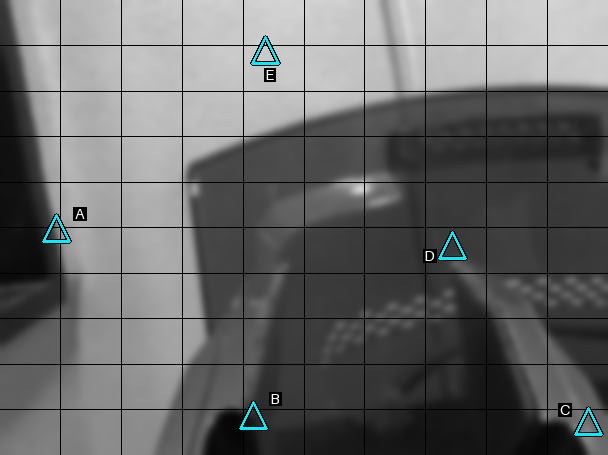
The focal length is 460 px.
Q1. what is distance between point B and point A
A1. The vector from point B to point A has a length of 16.6 inches.

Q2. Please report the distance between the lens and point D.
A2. From the lens, point D is about 13.3 inches away.

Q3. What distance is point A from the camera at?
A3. The camera sees point A at a depth of 16.9 inches.

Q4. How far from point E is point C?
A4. Point C and point E are 17.5 inches apart.

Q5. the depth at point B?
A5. Point B lies at roughly 2.9 inches from the camera.

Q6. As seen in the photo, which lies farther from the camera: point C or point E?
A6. Measured from the camera, the farther of point C and point E is point E.

